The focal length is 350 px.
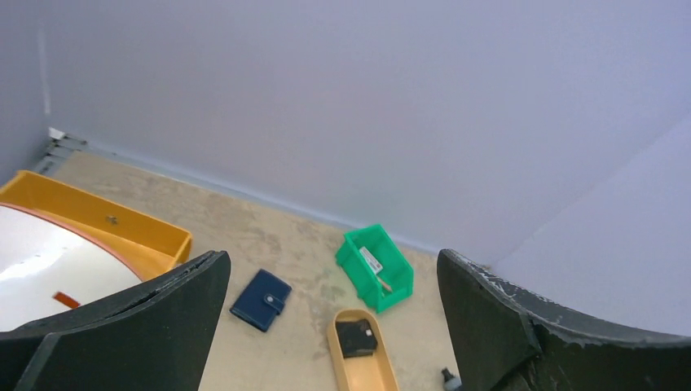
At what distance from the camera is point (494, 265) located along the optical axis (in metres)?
1.11

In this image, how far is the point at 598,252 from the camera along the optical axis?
0.83 meters

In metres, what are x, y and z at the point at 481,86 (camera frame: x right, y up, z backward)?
(0.257, 0.221, -0.685)

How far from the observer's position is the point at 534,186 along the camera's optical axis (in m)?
0.88

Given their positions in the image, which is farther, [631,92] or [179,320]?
[631,92]

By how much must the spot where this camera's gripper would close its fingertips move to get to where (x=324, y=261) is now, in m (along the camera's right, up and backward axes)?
(-0.052, -0.117, -0.656)

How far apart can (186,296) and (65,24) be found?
2.299ft

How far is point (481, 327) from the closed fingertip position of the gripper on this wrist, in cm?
6.7

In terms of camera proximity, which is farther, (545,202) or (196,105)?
(545,202)

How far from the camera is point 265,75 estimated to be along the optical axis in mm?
646

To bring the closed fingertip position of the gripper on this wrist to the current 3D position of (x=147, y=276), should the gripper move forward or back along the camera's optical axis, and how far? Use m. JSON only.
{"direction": "forward", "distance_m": 0.344}

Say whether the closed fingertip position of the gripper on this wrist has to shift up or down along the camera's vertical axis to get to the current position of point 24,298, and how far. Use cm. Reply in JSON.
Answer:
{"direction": "down", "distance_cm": 5.9}

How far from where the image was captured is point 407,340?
2.505ft

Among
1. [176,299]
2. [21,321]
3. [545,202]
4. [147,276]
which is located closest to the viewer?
[176,299]

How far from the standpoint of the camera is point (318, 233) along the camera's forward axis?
85.4 centimetres

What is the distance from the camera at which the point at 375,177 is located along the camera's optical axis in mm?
835

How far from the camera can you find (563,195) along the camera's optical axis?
2.980 feet

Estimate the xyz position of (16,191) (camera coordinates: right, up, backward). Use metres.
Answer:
(-0.423, 0.010, -0.439)

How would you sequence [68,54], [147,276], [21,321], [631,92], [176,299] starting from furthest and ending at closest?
[631,92], [68,54], [147,276], [21,321], [176,299]

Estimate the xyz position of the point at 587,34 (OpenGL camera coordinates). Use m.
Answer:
(0.428, 0.297, -0.625)

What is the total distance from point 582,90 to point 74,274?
34.28 inches

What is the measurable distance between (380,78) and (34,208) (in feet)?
1.90

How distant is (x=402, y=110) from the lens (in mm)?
712

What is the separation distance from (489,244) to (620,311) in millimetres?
355

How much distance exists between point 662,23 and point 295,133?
702 mm

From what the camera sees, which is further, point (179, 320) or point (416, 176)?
point (416, 176)

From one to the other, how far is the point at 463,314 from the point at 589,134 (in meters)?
0.85
